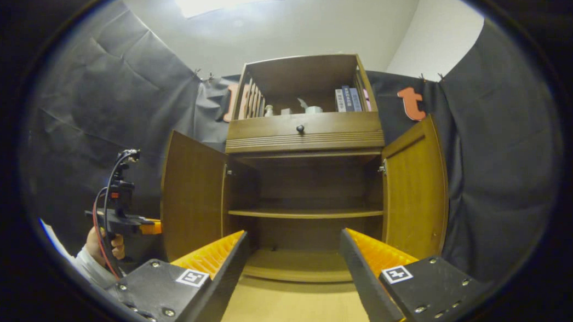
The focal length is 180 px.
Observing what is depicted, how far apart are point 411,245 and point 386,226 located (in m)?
0.162

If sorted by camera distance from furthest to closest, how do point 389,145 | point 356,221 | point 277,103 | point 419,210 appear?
point 277,103, point 356,221, point 389,145, point 419,210

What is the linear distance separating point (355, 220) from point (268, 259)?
0.473 m

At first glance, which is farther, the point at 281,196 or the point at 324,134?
the point at 281,196

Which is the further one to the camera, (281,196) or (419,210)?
(281,196)

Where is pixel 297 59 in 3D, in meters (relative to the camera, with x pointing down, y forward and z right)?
(-0.605, 0.778, 0.054)

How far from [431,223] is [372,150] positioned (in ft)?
1.123

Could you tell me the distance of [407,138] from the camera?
343 millimetres

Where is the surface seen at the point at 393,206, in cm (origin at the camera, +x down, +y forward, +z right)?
(14.9, 41.8, 30.4)

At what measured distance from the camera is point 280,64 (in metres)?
0.820

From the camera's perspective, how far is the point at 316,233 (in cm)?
80.3

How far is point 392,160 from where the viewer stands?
17.41 inches

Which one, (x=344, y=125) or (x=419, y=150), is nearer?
(x=419, y=150)

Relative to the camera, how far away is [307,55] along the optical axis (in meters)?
0.752

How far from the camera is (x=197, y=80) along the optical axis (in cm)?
108.9

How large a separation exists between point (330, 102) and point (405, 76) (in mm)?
743

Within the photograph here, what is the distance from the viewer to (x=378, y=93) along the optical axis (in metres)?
1.021

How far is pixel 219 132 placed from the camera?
42.89 inches

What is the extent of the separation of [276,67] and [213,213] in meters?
0.862

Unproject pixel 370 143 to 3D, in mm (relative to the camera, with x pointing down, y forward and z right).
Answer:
(-65, 513, 269)

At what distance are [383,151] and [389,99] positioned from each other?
770mm

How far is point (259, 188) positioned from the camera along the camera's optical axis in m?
0.897

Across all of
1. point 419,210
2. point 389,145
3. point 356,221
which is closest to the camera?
point 419,210
